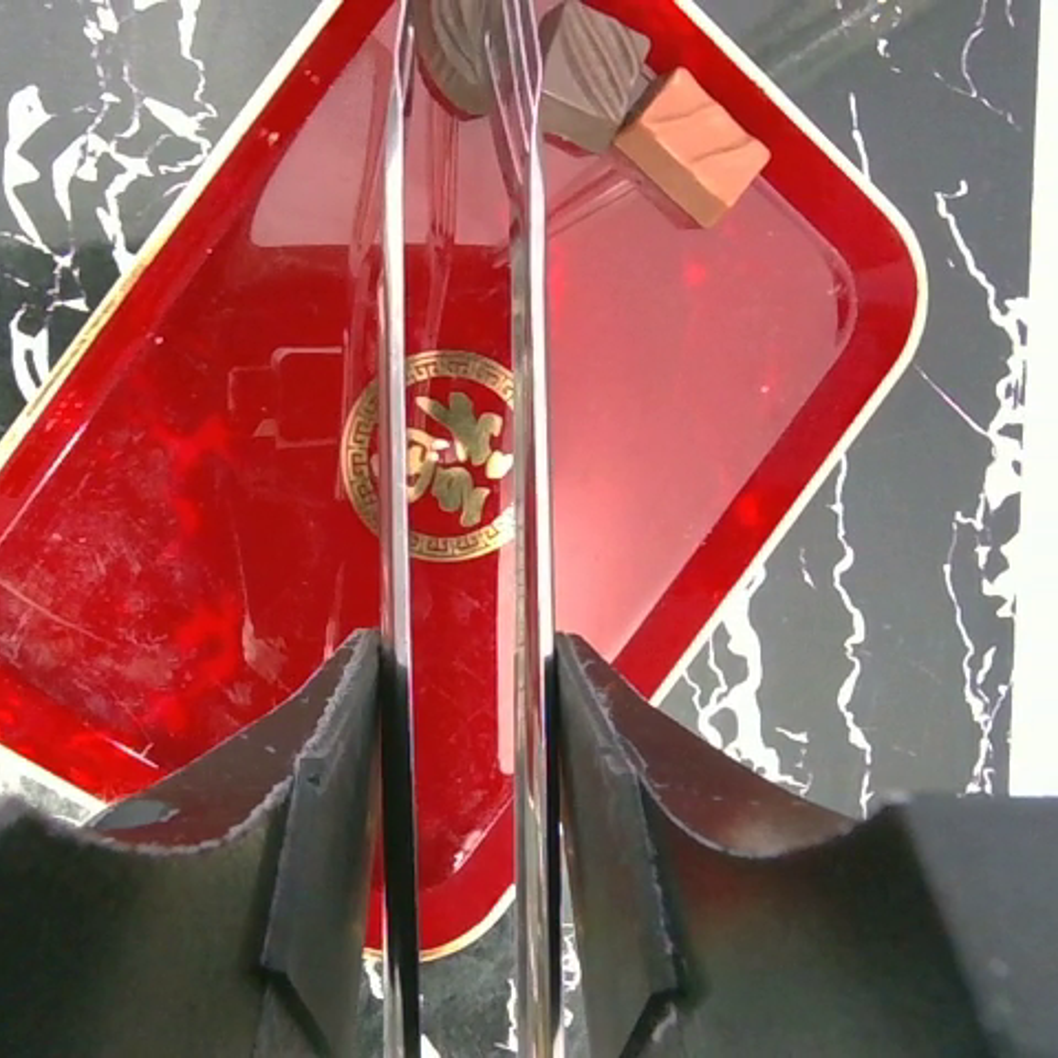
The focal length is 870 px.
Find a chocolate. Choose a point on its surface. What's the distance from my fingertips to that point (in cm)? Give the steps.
Where the fingertips would meet: pixel (465, 651), depth ≈ 14.9 cm
Chocolate: pixel (679, 137), depth ≈ 21.1 cm
Ahead = object depth - fingertip depth = 21.1 - 14.9 = 6.2 cm
Right of the fingertips ≈ 5.2 cm
Down from the fingertips ≈ -11.8 cm
Total distance = √(ahead² + right² + down²) = √(6.2² + 5.2² + (-11.8)²) = 14.3 cm
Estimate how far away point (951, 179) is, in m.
0.246
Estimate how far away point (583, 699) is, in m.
0.110
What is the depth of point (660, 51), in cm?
21.0
